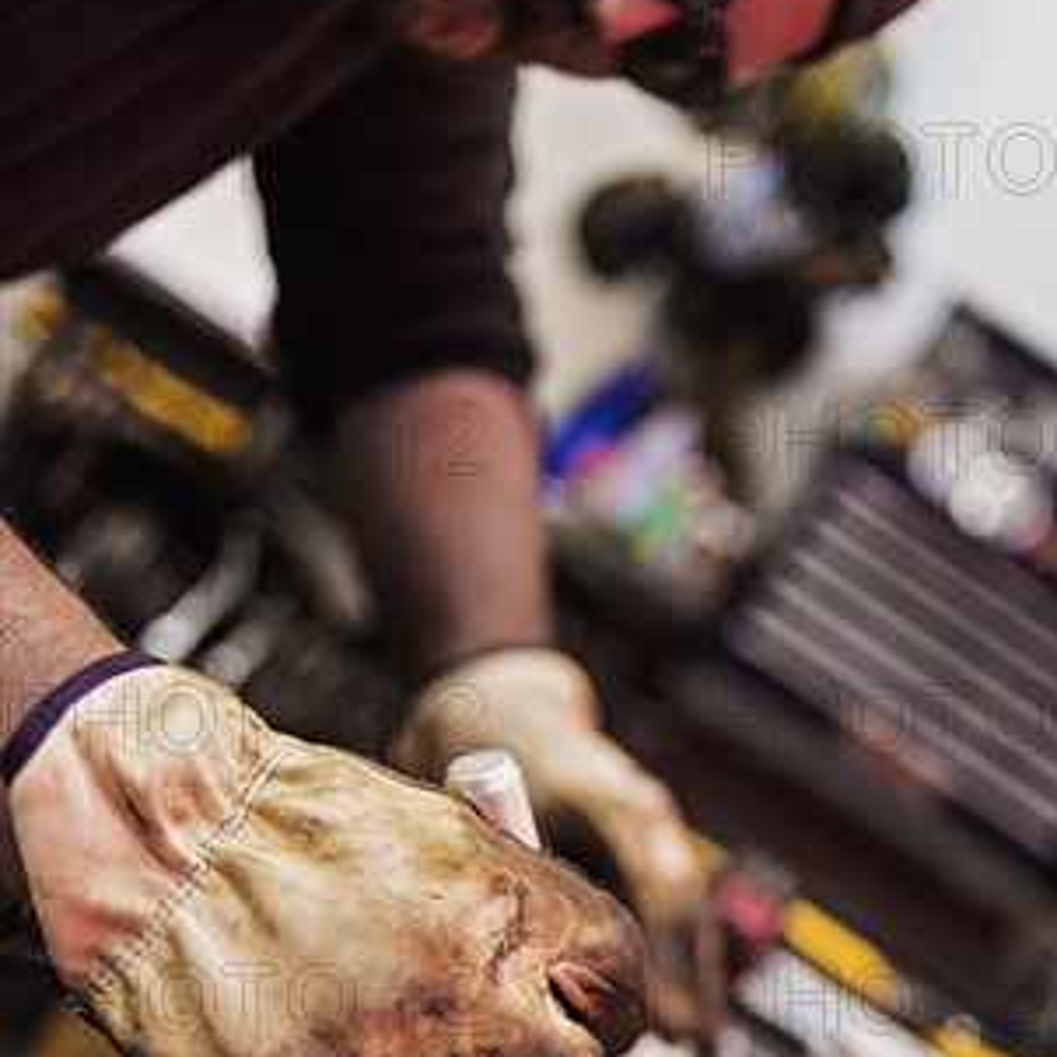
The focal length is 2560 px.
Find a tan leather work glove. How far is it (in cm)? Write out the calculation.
Pixel: (582, 806)
Edge pixels: (467, 666), (719, 1020)
Span in the image = √((719 − 467)² + (1020 − 666)²) = 435 px
Real span ≈ 18.4 cm
Distance from the camera = focal length × real span ÷ span in the image = 2560 × 18.4 ÷ 435 = 108.3 cm
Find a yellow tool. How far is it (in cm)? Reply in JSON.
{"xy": [953, 1041], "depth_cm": 131.0}
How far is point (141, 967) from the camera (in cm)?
79.8
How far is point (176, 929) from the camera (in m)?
0.799
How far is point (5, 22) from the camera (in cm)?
92.0
